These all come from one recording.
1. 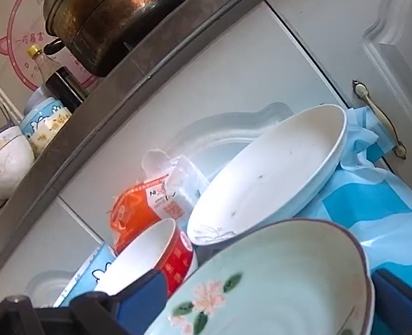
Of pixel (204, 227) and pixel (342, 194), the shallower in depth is pixel (342, 194).
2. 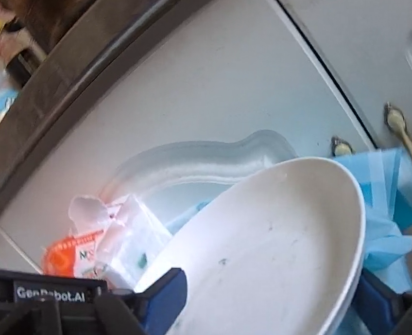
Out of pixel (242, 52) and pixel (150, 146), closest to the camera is pixel (242, 52).
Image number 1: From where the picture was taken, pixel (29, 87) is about 100.6 cm away.
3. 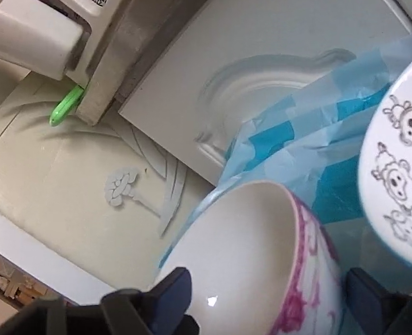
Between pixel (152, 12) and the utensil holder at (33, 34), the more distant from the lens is the utensil holder at (33, 34).
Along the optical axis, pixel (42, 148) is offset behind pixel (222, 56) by 18.9 cm.
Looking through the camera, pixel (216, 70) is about 37.2 cm away.
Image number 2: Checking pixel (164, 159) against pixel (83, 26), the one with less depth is pixel (83, 26).
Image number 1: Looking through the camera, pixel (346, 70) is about 40.9 cm away.
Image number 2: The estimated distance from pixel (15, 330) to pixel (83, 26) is 23.3 cm.
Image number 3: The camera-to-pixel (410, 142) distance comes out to 13.0 cm.
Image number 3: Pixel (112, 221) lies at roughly 57.1 cm from the camera.
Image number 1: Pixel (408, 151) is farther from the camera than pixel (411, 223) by 25.4 cm.
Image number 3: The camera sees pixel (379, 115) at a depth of 13.1 cm.
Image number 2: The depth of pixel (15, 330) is 7.5 cm.
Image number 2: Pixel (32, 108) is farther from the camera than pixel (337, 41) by 4.2 cm.
